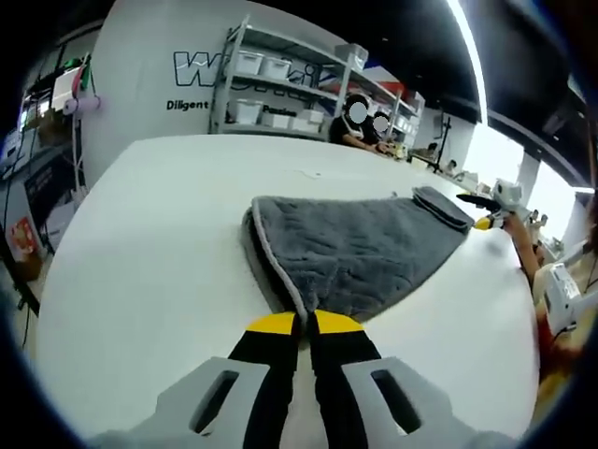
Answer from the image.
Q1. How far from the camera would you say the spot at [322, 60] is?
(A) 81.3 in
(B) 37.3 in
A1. (A)

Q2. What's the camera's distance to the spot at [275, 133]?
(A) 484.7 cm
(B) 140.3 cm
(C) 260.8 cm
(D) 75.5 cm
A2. (C)

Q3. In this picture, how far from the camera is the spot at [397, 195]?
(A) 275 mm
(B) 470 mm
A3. (B)

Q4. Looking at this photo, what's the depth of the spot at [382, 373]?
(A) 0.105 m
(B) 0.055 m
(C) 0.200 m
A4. (B)

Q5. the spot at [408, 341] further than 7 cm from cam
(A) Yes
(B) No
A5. (A)

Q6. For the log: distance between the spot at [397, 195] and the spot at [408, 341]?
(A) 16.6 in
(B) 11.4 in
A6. (A)

